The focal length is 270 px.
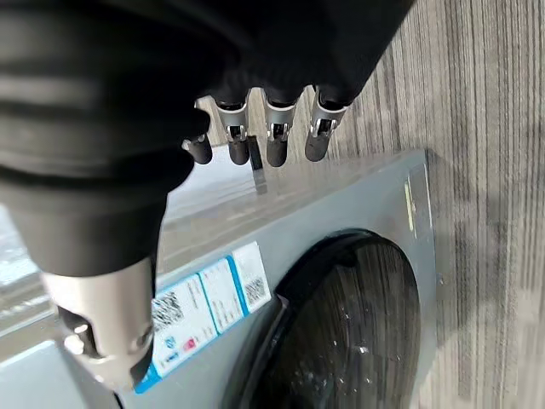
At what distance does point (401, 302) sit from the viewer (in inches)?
17.61

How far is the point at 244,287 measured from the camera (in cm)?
27.5

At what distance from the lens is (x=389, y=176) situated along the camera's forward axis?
1.465 feet

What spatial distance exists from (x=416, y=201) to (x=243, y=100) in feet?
1.596

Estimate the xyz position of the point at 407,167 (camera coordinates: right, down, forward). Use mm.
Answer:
(267, -90, 485)

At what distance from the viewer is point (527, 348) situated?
56.1 centimetres

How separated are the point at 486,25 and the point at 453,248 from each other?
43.4 centimetres

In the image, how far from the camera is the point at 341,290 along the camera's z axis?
1.142ft

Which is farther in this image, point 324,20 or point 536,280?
point 536,280

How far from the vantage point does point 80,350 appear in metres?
0.070

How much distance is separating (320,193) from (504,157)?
407 millimetres

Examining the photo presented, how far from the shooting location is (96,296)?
6.4 cm

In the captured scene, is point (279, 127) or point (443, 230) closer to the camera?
point (279, 127)

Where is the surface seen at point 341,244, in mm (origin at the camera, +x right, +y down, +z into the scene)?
(109, 36, 354)

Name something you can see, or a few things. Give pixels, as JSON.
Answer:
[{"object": "door", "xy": [357, 324]}]

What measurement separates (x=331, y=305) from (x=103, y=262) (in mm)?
324

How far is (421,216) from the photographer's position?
51.6 cm

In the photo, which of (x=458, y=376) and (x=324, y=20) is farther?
(x=458, y=376)
